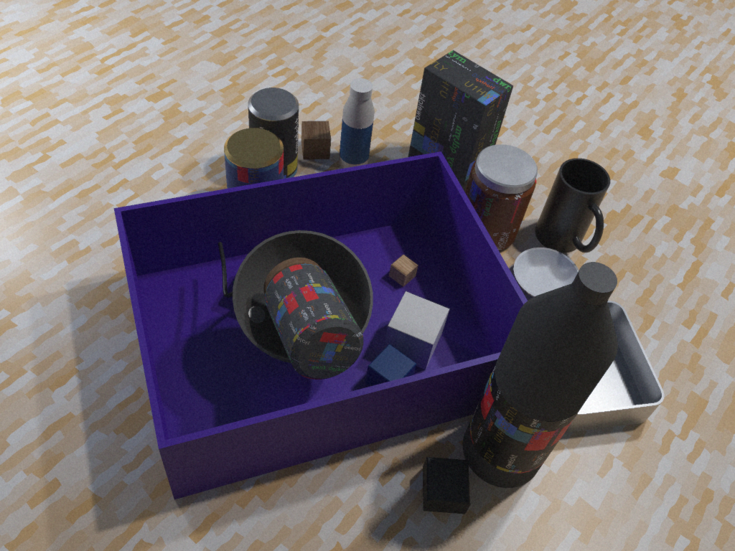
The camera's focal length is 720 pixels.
(1) To pick up the cube at pixel column 416, row 328, how wide is it across? A rough figure will do. Reply in plain English.
Solution: The cube at pixel column 416, row 328 measures 0.06 meters across.
(2) Compare the box at pixel column 459, row 112 with the bottle at pixel column 542, row 378: which one is closer to the camera? Reply in plain English.
Solution: Of the two, the box at pixel column 459, row 112 and the bottle at pixel column 542, row 378, the one nearest the camera is the bottle.
(3) How much jaw opening does the bottle at pixel column 542, row 378 require? A rough figure will do. Reply in plain English.
Solution: The physical width of the bottle at pixel column 542, row 378 comes out to 0.08 meters.
(4) From the camera, how far is the cube at pixel column 416, row 328? A rough figure will do. Reply in plain English.
Solution: The distance from the camera to the cube at pixel column 416, row 328 is 0.82 meters.
